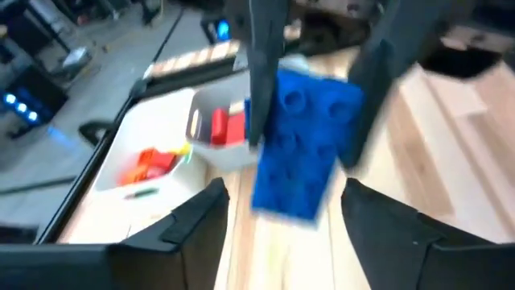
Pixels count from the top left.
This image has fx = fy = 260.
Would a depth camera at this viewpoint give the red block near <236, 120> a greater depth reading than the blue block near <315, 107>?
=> yes
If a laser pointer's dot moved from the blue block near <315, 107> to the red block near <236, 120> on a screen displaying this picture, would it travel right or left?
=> left
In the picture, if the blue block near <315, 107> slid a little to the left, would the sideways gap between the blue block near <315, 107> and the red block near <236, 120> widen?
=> no
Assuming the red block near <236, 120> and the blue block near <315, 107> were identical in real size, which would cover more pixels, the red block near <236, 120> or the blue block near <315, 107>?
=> the blue block
